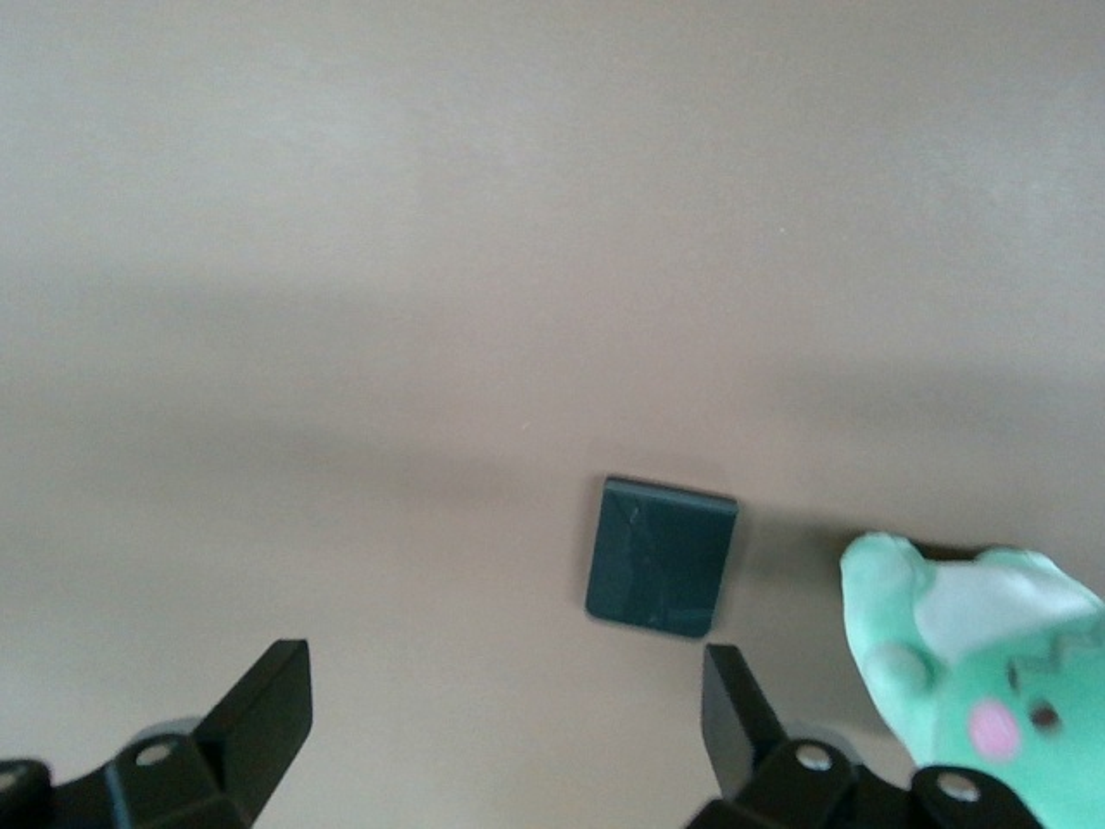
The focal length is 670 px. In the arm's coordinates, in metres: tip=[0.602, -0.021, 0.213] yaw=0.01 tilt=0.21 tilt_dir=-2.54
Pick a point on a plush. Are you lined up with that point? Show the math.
Plush: at (979, 655)
Where the gripper would land: (600, 437)
Error right in the picture ≈ 0.148 m
Error up in the picture ≈ -0.043 m
Picture right, in the arm's axes = (cos(yaw), sin(yaw)) = (cos(0.01), sin(0.01)) = (1.000, 0.010)
Picture up, in the arm's axes = (-sin(yaw), cos(yaw)) = (-0.010, 1.000)
Move = error right × picture right + error up × picture up = 0.148 × (1.000, 0.010) + (-0.043) × (-0.010, 1.000) = (0.148, -0.042) m
Goal = tip + move = (0.602, -0.021) + (0.148, -0.042) = (0.750, -0.063) m
Distance to move = √(0.148² + (-0.042)²) = 0.154 m
Lined up (within 0.02 m)? 0.154 ≥ 0.02, so no
